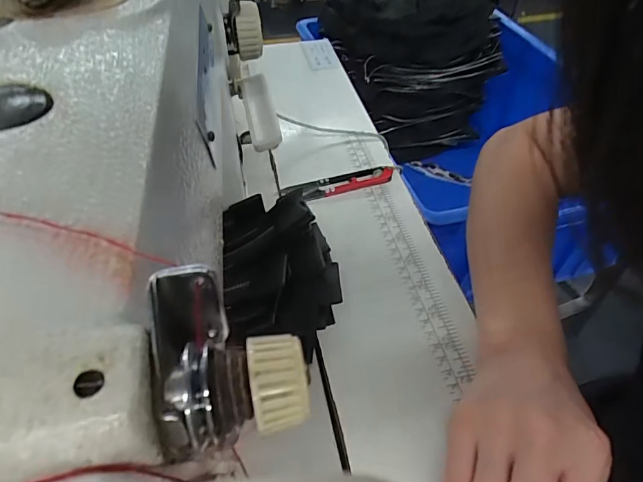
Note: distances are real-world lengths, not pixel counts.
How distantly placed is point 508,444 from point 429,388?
8.0 cm

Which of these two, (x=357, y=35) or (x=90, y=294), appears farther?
(x=357, y=35)

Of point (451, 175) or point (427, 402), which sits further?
point (451, 175)

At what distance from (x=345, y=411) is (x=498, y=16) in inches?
29.62

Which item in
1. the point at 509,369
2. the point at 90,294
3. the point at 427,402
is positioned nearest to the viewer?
the point at 90,294

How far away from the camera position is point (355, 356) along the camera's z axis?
0.310m

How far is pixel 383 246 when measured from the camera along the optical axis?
1.226ft

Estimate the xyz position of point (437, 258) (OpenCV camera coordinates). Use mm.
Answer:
(90, 14, 363)

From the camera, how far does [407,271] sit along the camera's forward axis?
0.356 metres

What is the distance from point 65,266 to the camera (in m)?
0.077

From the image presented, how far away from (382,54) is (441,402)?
0.566 metres

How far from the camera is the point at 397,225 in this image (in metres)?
0.391

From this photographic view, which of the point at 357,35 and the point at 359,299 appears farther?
the point at 357,35

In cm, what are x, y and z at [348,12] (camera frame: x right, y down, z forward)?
(4.2, -36.4, 74.0)

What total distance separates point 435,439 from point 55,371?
252 mm

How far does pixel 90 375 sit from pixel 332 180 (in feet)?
1.212

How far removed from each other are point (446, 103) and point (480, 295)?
1.870ft

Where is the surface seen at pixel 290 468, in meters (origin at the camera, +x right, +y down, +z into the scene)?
(-0.017, 0.125, 0.254)

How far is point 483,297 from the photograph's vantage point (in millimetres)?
301

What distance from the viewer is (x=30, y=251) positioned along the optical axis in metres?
0.078

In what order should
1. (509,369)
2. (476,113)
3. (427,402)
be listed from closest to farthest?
(509,369) → (427,402) → (476,113)

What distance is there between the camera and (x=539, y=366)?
0.255 meters

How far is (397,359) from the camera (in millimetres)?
307
